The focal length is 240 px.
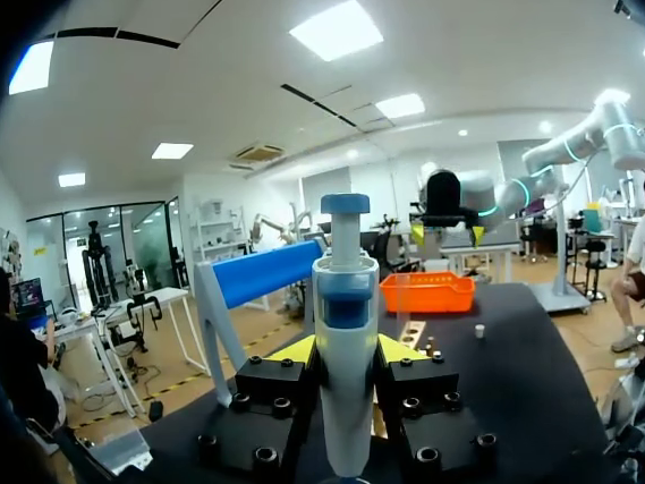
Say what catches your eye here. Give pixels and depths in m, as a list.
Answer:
- pipette [344, 361]: 0.091 m

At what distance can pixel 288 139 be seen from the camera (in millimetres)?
3926

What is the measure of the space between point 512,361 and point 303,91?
9.628ft

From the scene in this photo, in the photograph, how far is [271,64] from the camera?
177.6 cm

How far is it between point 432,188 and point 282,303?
3.361 m

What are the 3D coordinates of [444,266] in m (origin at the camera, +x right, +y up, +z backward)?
(1.940, -0.395, -3.472)

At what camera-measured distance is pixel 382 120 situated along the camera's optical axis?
3.449 m

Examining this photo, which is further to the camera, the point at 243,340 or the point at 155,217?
the point at 155,217

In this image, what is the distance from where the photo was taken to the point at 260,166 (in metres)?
5.169

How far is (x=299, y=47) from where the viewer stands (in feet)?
5.215

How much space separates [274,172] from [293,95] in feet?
10.026

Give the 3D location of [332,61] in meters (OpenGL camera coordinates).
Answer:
(0.053, 1.759, -1.868)

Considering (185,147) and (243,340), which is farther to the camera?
(185,147)

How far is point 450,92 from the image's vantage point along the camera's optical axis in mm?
2405

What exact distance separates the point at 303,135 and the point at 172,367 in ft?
12.403

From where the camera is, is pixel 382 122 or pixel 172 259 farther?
pixel 172 259

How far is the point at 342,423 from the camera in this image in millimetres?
92

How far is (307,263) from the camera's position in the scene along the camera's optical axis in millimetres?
471
